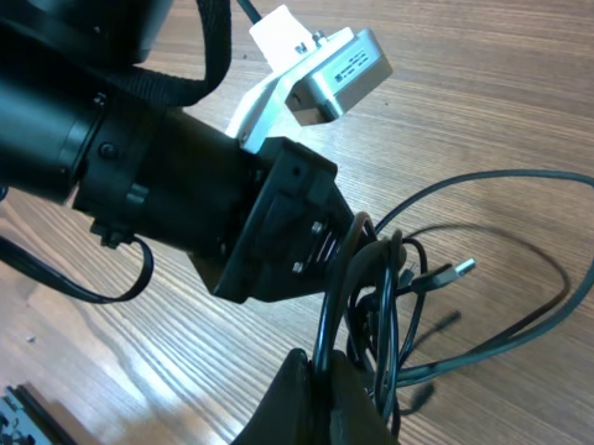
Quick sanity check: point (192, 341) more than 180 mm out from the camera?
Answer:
yes
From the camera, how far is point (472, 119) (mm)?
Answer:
357
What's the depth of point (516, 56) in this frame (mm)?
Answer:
354
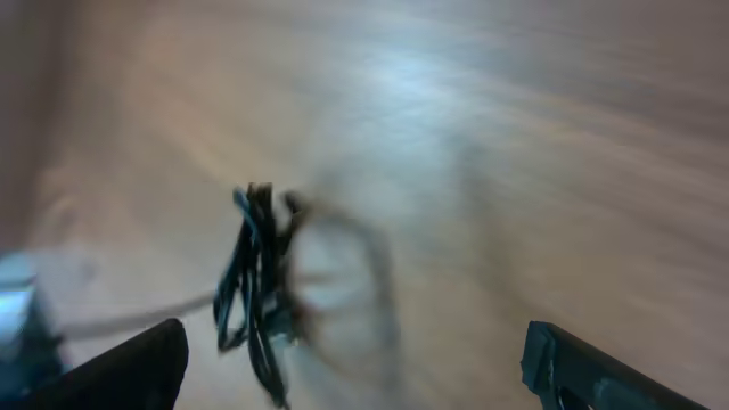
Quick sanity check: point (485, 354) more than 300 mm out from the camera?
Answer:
no
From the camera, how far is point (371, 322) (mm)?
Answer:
234
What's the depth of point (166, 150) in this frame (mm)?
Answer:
395
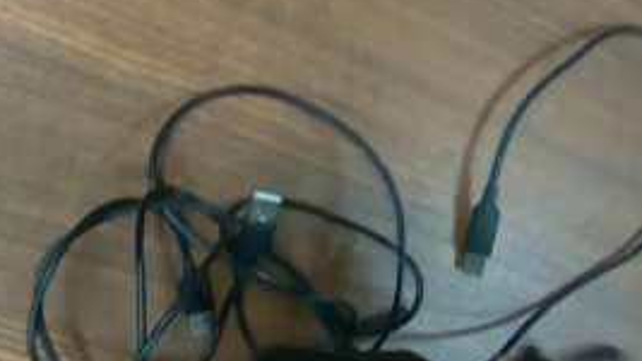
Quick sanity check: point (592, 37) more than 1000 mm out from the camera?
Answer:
no
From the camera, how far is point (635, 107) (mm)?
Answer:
461
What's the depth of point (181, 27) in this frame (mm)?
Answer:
350
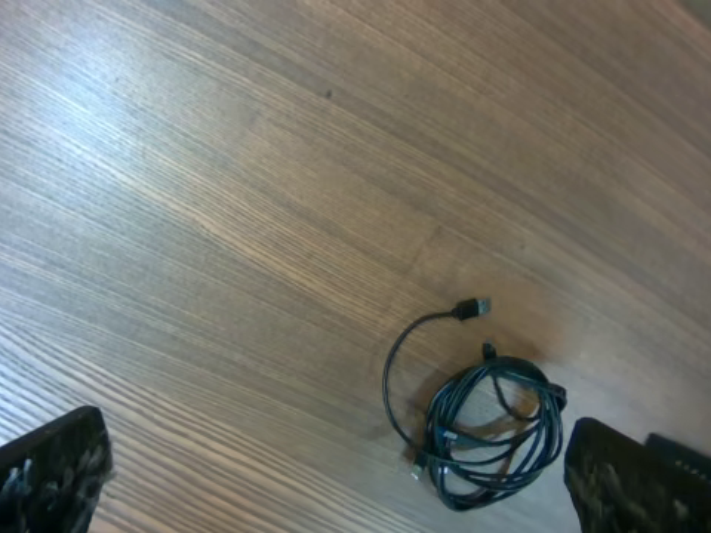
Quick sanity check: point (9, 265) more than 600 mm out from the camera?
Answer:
no
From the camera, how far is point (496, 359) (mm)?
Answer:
410
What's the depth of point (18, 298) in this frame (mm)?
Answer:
333
